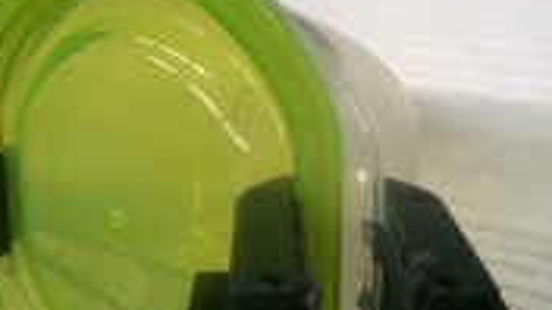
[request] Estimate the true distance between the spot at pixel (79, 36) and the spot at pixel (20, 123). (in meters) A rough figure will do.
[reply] 0.03
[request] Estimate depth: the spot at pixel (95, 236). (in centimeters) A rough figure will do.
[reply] 16
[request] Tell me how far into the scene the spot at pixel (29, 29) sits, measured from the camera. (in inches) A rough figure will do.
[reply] 6
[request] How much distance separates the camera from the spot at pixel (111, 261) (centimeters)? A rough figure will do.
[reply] 15
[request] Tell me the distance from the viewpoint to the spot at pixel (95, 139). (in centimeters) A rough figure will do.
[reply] 15
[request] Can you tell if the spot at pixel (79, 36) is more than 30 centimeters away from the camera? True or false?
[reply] False.
